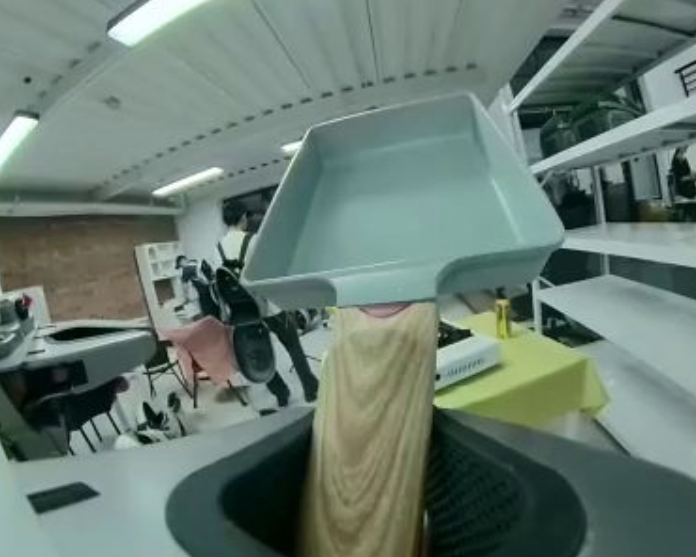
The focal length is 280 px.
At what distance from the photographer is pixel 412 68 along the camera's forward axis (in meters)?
2.529

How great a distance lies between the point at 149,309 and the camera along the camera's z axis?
4.510 m

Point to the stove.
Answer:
(459,358)

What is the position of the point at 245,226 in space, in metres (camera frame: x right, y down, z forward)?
(-0.753, -0.373, 2.027)

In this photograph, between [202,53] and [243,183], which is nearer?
[202,53]

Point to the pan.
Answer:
(403, 211)

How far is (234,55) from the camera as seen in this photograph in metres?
1.887

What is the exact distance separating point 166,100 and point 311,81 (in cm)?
142.7

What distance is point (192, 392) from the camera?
104.61 inches

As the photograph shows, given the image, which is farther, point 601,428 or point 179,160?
point 179,160

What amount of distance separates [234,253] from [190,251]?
168.63 inches

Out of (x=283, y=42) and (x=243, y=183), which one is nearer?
(x=283, y=42)

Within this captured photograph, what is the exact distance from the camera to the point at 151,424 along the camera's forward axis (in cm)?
165.8

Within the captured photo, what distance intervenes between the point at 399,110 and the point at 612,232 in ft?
4.983

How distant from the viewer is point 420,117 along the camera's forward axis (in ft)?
0.651

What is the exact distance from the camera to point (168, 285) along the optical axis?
497.0 centimetres

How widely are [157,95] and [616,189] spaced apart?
24.036 ft

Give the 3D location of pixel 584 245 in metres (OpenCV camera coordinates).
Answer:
(1.058, -0.143, 1.030)

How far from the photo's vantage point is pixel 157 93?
2055 millimetres
